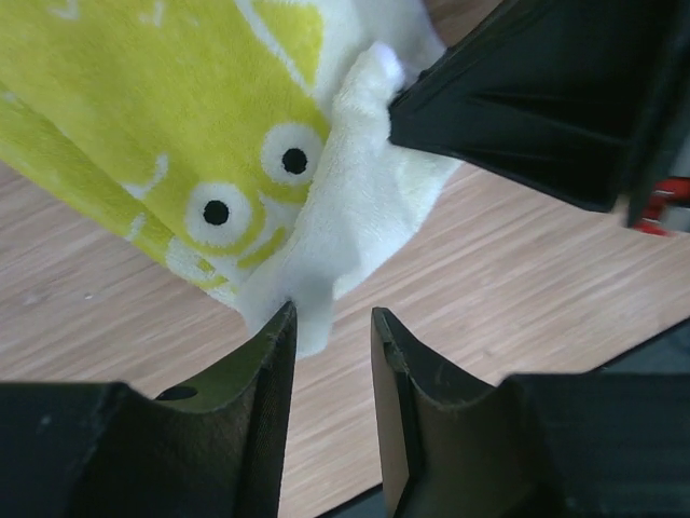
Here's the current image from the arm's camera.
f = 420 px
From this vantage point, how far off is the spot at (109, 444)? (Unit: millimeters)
around 31 mm
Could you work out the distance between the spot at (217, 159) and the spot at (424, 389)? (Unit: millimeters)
around 112 mm
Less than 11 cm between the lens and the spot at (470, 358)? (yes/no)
no
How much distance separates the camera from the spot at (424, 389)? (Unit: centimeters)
around 7.4 cm
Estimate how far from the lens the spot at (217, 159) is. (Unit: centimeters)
around 14.9 cm
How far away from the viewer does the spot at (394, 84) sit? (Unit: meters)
around 0.144 m
